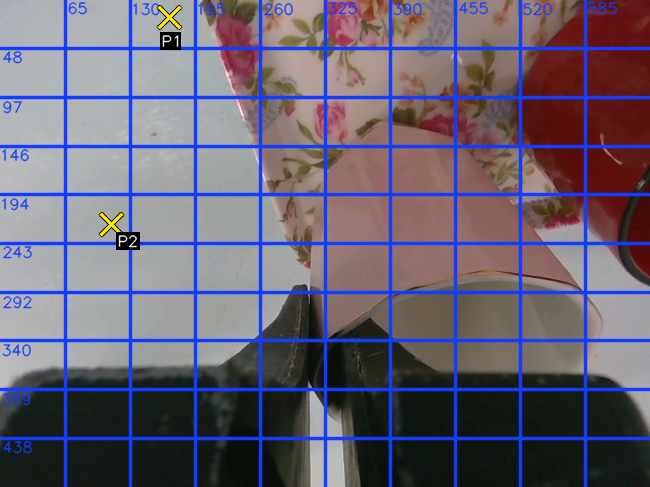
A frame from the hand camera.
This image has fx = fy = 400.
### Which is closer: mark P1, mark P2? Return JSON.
{"result": "mark P1"}

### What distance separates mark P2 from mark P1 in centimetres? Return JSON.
{"result_cm": 11.1}

